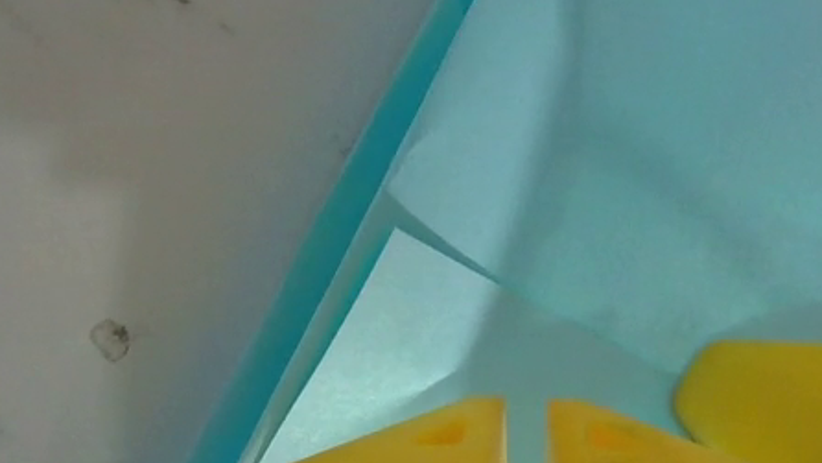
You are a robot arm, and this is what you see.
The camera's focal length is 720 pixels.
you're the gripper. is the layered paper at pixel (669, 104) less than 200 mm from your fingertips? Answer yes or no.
yes
